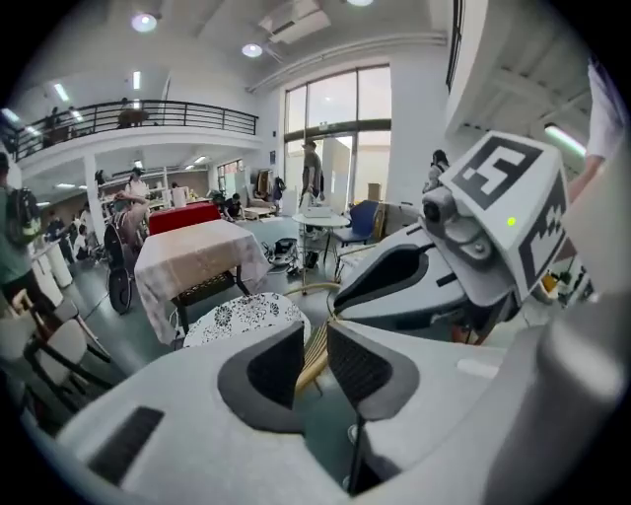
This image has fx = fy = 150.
Based on this photo, what's the distance between the spot at (x=279, y=120) and the spot at (x=352, y=201)?
a. 12 ft
b. 6 ft
c. 8 ft
Answer: a
Tell me the distance from the camera to the spot at (x=270, y=193).
a. 61 ft
b. 31 ft
c. 16 ft
Answer: c
Need depth of the spot at (x=181, y=219) from the camera.
a. 4 ft
b. 2 ft
Answer: a
Depth to the spot at (x=352, y=201), please.
a. 12 ft
b. 54 ft
c. 26 ft
Answer: a
The spot at (x=233, y=213) closer than the spot at (x=298, y=358)?
a. No
b. Yes
Answer: a
distance the spot at (x=298, y=358) and the spot at (x=278, y=131)
a. 48 ft
b. 30 ft
c. 18 ft
Answer: c
i need the depth for the spot at (x=279, y=120)
a. 6 ft
b. 13 ft
c. 3 ft
Answer: b
Estimate the distance from the camera to the spot at (x=278, y=131).
a. 13 ft
b. 19 ft
Answer: a
